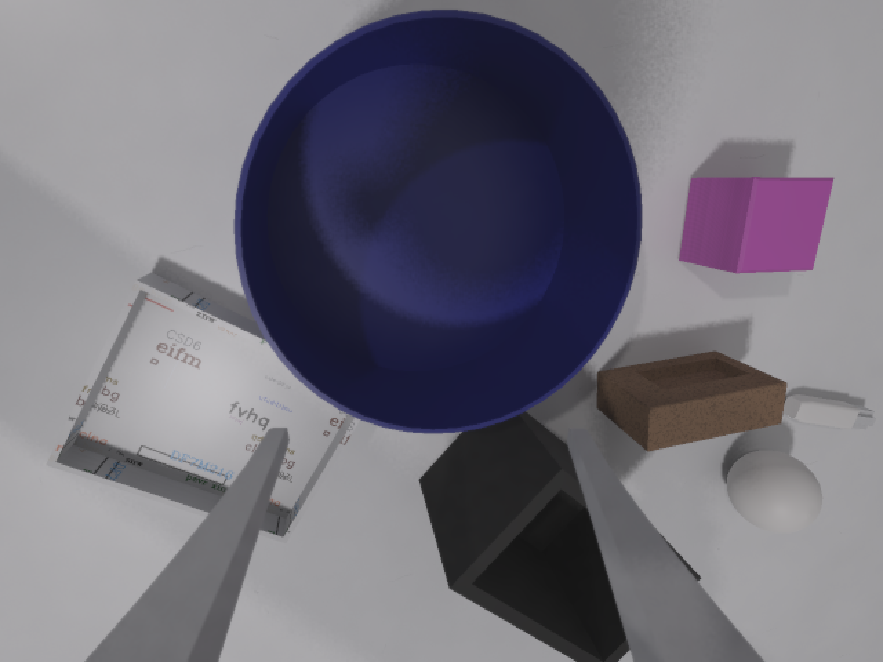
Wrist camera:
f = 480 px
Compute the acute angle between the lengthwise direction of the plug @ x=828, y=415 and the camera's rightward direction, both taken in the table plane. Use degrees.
13
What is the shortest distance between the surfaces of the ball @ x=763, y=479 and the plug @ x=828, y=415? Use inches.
0.8
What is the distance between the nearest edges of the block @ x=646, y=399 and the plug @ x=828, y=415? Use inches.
2.0
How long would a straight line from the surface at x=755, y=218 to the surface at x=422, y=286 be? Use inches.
5.4
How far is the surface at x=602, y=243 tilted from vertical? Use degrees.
0
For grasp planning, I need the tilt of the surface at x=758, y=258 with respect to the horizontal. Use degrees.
0
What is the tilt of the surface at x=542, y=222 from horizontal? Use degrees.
0
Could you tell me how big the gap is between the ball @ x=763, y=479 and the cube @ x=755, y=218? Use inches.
4.2
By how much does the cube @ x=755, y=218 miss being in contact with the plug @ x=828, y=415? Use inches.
3.6
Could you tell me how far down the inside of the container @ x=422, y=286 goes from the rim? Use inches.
2.1
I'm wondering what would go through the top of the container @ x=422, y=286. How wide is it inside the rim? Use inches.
4.9
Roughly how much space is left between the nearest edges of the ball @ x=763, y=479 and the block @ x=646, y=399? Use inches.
1.6
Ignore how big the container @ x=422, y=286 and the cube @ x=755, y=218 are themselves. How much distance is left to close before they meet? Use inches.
2.3
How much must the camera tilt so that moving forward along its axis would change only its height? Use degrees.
21
